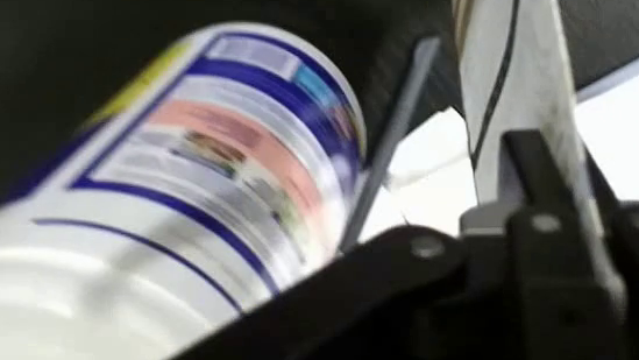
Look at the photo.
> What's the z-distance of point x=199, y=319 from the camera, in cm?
21.4
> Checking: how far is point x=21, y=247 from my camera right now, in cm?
21.4
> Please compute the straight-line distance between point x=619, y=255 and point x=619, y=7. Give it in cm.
25.7
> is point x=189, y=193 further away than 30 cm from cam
nope
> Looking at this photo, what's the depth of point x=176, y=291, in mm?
214
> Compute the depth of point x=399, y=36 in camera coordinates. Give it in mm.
374
